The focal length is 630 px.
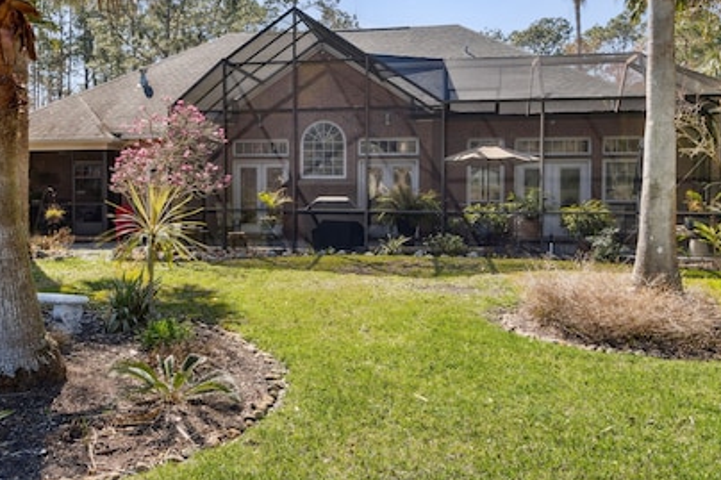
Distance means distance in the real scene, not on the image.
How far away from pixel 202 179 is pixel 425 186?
6.14 meters

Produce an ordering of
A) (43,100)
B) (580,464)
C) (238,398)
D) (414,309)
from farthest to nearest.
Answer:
1. (43,100)
2. (414,309)
3. (238,398)
4. (580,464)

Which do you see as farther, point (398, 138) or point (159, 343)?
point (398, 138)

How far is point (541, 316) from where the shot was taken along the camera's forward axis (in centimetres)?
787

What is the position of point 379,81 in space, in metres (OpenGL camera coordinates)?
(0.48, 4.19, -16.53)

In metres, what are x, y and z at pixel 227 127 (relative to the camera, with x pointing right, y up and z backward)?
(-3.45, 2.92, -16.00)

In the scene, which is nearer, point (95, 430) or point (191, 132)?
point (95, 430)

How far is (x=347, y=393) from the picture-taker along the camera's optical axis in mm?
5302

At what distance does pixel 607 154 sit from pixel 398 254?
22.2 feet

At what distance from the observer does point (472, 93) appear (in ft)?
53.1

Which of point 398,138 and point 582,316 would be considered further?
point 398,138

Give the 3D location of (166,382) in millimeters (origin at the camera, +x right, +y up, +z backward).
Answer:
(-1503, -1101, -4865)

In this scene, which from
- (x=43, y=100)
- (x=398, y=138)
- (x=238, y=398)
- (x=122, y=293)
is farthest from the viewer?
(x=43, y=100)

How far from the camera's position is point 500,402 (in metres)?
5.25

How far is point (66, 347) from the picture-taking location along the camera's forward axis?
6152 mm

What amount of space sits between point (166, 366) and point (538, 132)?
14.4 meters

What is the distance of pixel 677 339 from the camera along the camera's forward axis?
7.10 meters

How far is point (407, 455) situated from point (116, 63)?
3387cm

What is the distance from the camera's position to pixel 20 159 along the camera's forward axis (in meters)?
4.95

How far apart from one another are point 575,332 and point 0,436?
587cm

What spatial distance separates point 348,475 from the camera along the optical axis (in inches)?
152

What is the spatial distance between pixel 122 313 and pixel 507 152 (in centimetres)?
1078

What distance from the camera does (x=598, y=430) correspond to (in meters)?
4.73
